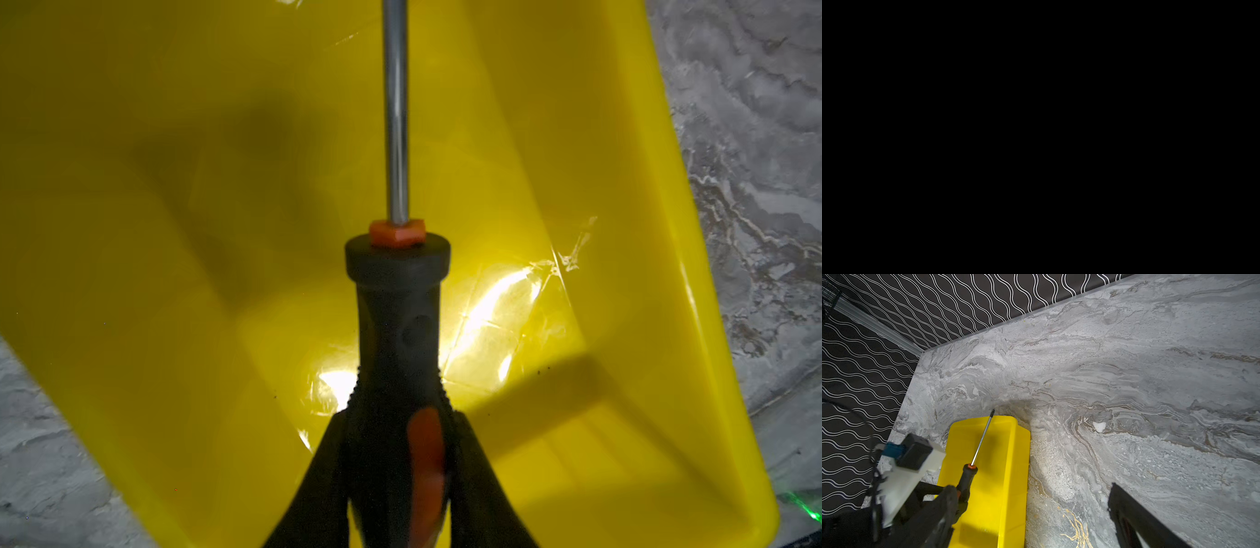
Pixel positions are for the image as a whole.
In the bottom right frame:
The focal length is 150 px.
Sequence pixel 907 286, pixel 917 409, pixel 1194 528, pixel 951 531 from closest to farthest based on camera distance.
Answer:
pixel 951 531 → pixel 1194 528 → pixel 907 286 → pixel 917 409

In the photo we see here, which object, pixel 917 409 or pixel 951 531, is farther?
pixel 917 409

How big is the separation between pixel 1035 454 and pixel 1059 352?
223 millimetres

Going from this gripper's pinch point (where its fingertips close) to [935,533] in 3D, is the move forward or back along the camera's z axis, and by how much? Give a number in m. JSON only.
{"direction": "back", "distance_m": 0.020}

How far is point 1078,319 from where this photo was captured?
0.365 m

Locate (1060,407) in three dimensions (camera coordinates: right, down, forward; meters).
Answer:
(0.055, 0.001, 0.318)

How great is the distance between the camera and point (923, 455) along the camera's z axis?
189mm

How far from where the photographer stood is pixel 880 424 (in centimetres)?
66.6

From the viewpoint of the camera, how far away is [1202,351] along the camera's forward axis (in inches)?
9.20

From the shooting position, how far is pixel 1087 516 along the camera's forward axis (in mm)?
240

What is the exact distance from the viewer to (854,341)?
23.99 inches

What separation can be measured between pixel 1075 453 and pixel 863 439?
33.05 inches

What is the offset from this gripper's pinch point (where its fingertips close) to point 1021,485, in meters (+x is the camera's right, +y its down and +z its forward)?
(-0.021, 0.081, 0.177)

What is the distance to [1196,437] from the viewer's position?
20.8 centimetres

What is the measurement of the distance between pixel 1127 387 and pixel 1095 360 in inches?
3.27

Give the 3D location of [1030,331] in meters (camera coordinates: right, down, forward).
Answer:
(-0.009, -0.200, 0.431)

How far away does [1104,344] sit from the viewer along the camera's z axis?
1.031ft

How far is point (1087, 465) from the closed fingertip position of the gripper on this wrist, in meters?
0.195

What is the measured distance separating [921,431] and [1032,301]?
544 millimetres

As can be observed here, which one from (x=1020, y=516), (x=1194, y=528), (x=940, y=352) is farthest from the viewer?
(x=940, y=352)

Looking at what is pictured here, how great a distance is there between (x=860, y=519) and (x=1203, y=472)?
422mm

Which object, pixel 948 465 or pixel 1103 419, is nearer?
pixel 1103 419

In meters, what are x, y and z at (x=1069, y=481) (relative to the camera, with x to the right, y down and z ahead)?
(0.063, 0.121, 0.266)

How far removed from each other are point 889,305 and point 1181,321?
2.881 ft

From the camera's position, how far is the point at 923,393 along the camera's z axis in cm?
61.4

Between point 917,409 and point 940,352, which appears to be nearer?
point 917,409

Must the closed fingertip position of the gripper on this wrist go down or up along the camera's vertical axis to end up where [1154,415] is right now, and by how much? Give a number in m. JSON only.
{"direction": "up", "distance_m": 0.039}
